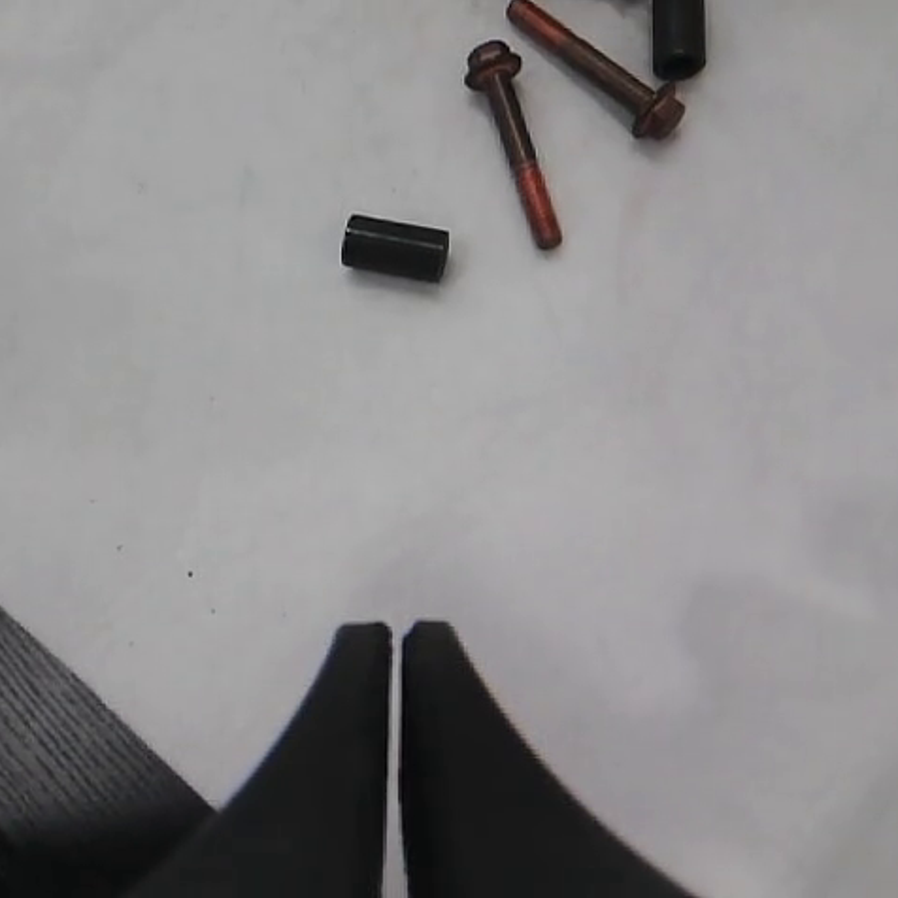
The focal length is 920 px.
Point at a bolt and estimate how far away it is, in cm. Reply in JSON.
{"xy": [493, 63], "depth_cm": 31.8}
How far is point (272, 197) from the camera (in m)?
0.329
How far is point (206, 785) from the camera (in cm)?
28.6
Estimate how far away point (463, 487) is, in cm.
30.2
